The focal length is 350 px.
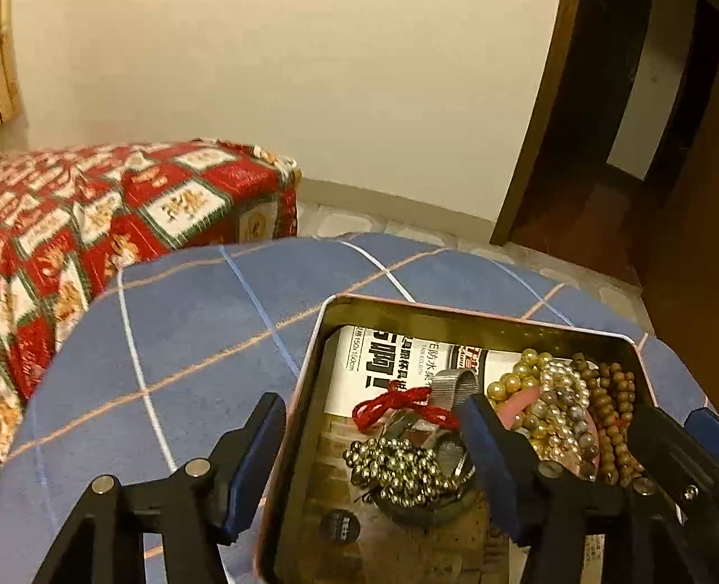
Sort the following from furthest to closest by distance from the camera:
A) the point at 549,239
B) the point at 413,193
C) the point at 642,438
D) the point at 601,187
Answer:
the point at 601,187
the point at 549,239
the point at 413,193
the point at 642,438

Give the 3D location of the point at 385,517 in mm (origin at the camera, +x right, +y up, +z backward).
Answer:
(12, -108, -142)

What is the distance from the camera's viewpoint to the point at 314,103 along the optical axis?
45.56 inches

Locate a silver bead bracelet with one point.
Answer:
(397, 468)

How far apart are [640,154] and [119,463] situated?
11.063 feet

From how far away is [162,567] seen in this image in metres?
0.108

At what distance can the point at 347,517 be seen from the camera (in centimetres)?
14.0

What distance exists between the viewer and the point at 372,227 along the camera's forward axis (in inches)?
54.26

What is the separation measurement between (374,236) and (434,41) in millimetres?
998

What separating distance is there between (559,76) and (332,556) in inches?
50.35

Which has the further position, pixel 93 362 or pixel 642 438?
pixel 93 362

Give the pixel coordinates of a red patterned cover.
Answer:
(31,271)

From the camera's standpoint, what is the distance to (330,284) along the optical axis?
24.7 centimetres

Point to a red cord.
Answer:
(377, 408)

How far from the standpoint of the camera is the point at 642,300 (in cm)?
118.6

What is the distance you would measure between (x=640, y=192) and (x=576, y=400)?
3.221 m

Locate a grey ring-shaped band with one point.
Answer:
(453, 386)

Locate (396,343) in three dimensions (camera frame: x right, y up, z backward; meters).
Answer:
(0.022, -0.031, -0.205)

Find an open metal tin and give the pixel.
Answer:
(297, 417)

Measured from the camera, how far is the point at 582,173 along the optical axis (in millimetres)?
2250

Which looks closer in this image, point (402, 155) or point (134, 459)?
point (134, 459)

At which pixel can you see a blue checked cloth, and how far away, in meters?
[172,350], 0.194 meters

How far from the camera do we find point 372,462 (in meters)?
0.133
